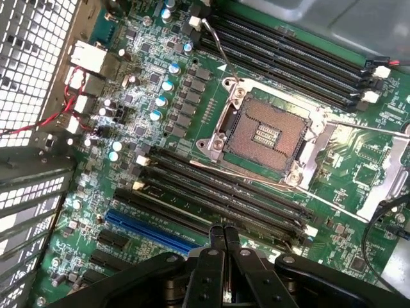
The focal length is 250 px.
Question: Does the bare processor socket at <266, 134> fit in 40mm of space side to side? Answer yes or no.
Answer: No.

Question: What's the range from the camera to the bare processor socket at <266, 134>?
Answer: 212mm.

